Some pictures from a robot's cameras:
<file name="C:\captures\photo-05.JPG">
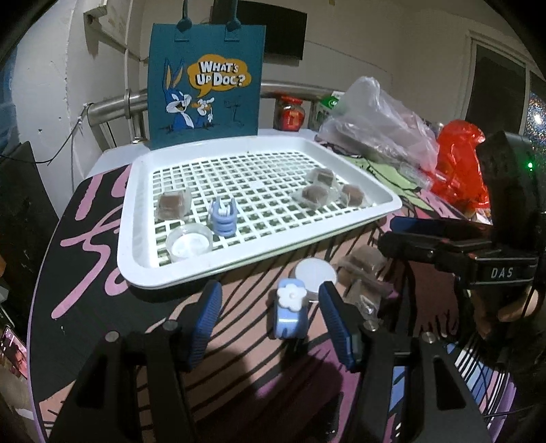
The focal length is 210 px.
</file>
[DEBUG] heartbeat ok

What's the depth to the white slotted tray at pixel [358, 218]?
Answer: 188 mm
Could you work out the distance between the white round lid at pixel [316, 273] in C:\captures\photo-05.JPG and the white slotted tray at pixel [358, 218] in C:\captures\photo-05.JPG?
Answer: 69 mm
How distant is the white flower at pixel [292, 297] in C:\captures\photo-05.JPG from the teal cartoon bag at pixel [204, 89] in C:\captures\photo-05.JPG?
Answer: 450 mm
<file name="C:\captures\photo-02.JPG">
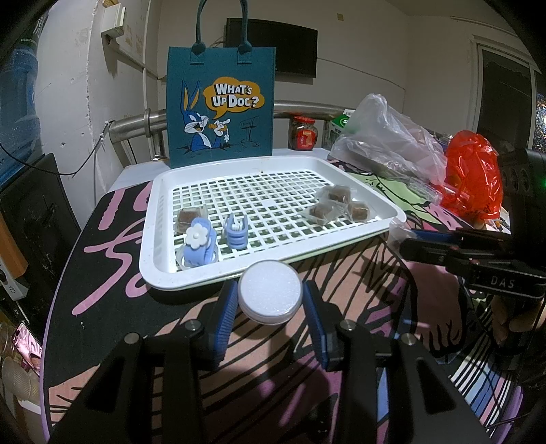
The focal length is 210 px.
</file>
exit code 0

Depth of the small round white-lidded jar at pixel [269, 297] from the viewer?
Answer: 114 mm
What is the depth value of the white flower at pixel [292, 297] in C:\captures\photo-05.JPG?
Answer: 133 mm
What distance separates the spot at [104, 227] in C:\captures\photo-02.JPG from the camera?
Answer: 240 mm
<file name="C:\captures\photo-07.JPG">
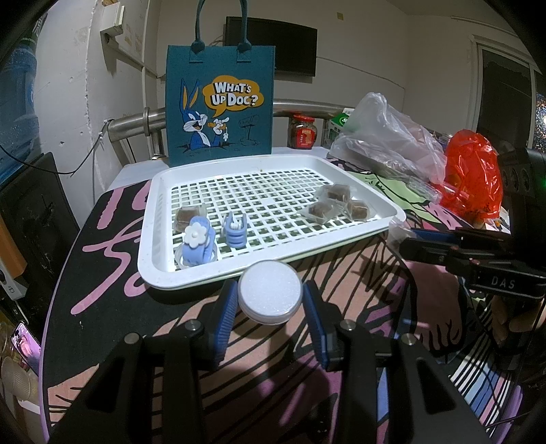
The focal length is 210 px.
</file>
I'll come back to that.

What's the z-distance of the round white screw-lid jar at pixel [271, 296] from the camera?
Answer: 115 mm
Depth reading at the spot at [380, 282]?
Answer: 193 mm
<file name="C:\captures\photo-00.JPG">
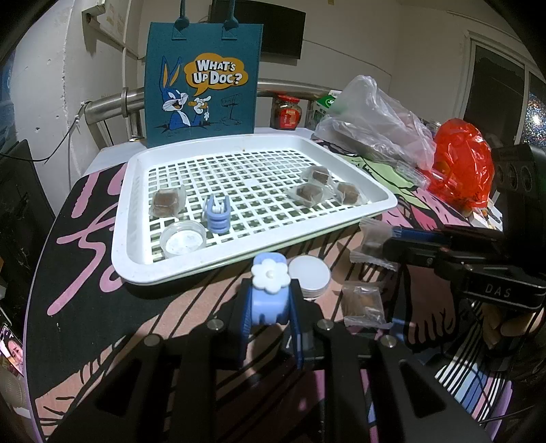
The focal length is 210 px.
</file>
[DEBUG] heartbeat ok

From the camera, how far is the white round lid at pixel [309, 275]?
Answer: 164 mm
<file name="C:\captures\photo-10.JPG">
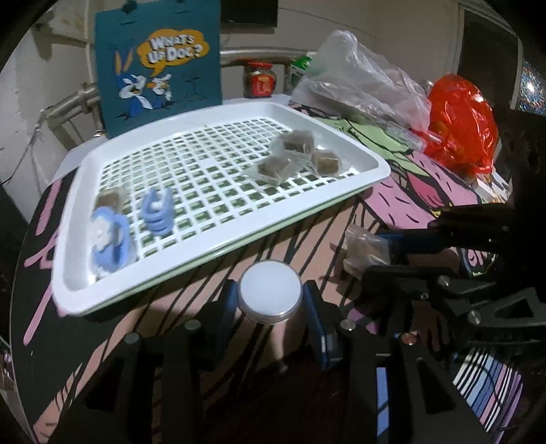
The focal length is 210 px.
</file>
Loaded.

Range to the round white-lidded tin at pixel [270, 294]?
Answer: 114 mm
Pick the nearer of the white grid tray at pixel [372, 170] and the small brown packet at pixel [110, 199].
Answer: the small brown packet
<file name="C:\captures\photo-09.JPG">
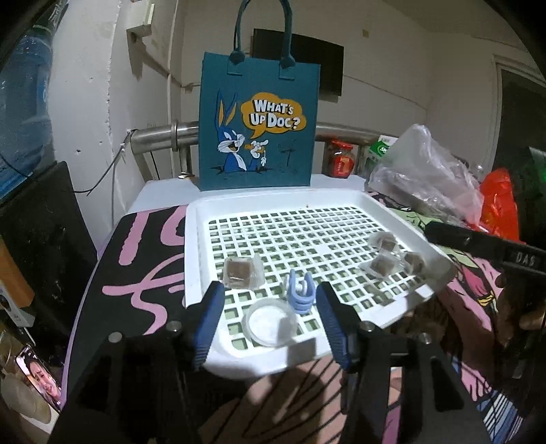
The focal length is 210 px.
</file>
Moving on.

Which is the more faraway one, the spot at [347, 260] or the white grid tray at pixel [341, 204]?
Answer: the white grid tray at pixel [341, 204]
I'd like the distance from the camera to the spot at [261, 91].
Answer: 368 mm
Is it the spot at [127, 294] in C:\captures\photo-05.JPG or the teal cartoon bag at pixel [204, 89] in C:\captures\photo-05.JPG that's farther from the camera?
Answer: the teal cartoon bag at pixel [204, 89] in C:\captures\photo-05.JPG
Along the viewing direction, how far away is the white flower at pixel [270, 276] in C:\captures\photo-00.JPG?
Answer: 111 mm
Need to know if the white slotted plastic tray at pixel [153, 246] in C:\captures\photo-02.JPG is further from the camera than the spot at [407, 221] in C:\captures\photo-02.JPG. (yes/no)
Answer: no
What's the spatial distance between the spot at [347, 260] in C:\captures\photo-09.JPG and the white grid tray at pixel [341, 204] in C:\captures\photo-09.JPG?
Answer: 160 mm
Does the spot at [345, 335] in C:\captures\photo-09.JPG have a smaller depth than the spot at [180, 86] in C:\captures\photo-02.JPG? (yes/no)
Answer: yes
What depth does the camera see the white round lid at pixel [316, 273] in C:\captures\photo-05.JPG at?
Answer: 168 mm
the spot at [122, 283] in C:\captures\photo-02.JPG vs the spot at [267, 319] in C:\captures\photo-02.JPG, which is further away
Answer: the spot at [122, 283] in C:\captures\photo-02.JPG
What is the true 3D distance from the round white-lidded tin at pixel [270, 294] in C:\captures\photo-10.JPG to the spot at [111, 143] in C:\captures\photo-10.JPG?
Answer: 293 mm
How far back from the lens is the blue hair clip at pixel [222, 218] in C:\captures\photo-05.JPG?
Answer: 177 mm
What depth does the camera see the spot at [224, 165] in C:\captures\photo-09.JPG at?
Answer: 420 mm
